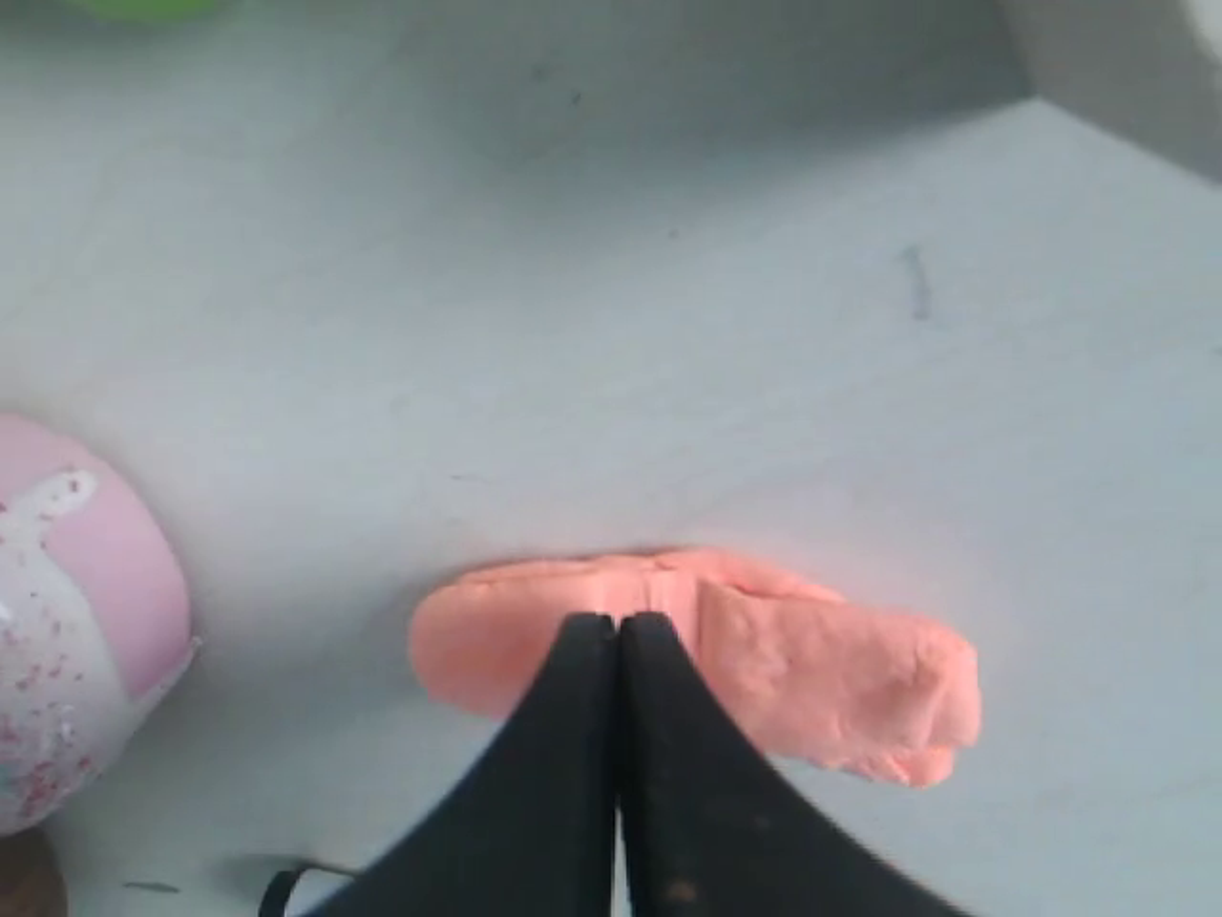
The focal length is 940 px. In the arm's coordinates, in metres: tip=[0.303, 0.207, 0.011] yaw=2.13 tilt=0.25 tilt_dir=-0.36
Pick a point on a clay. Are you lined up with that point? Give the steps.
Clay: pixel (823, 671)
Spot straight below the gripper: (641, 601)
Offset right in the picture ≈ 0.025 m
Offset up in the picture ≈ -0.001 m
Picture right, in the arm's axes = (cos(yaw), sin(yaw)) = (cos(2.13), sin(2.13)) = (-0.531, 0.848)
Picture up, in the arm's axes = (-sin(yaw), cos(yaw)) = (-0.848, -0.531)
Move = offset right · picture right + offset up · picture up = 0.025 · (-0.531, 0.848) + (-0.001) · (-0.848, -0.531) = (-0.012, 0.022) m
Goal = tip + move = (0.303, 0.207) + (-0.012, 0.022) = (0.291, 0.229) m
Distance to move = √((-0.012)² + 0.022²) = 0.025 m
Lined up (within 0.02 m)? 0.025 ≥ 0.02, so no
